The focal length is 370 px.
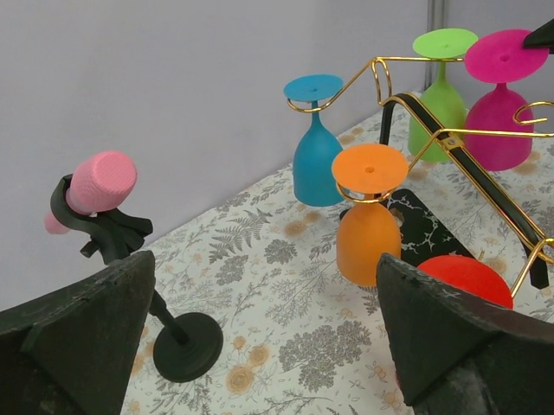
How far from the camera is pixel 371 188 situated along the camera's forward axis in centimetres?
36.2

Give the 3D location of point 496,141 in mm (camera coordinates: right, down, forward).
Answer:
(267, -80, 457)

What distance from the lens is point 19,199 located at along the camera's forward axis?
586 mm

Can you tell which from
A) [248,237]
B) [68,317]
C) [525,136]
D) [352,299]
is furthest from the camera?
[248,237]

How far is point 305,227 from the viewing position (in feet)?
2.287

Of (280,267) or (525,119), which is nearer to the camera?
(525,119)

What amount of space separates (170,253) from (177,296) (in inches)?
4.39

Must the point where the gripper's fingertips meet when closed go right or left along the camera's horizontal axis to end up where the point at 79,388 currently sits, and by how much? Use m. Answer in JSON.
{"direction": "left", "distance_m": 0.043}

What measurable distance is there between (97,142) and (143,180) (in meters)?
0.109

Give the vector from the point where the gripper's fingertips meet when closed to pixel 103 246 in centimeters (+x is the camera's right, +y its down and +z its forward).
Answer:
(-17.0, 2.0, 22.2)

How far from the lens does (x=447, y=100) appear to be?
51.7 centimetres

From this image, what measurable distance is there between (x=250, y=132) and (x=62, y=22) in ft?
1.217

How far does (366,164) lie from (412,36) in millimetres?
649

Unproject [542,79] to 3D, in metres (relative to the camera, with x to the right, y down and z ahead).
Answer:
(0.534, -0.258, 0.758)

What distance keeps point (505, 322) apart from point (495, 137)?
44.5 cm

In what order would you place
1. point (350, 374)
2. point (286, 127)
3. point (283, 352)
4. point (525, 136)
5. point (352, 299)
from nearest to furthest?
point (525, 136), point (350, 374), point (283, 352), point (352, 299), point (286, 127)

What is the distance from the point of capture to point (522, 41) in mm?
394

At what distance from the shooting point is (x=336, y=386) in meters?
0.478

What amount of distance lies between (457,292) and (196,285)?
598 mm

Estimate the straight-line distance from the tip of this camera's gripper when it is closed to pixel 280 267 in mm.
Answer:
499

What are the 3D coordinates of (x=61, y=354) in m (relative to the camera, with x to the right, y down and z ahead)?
(-0.049, 0.033, 0.082)

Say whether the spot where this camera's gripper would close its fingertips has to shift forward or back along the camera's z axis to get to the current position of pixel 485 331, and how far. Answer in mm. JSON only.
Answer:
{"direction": "back", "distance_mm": 75}

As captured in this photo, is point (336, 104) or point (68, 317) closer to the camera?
point (68, 317)

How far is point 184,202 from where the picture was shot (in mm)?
764

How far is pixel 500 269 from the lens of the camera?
1.791 feet

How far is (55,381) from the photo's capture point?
0.080m
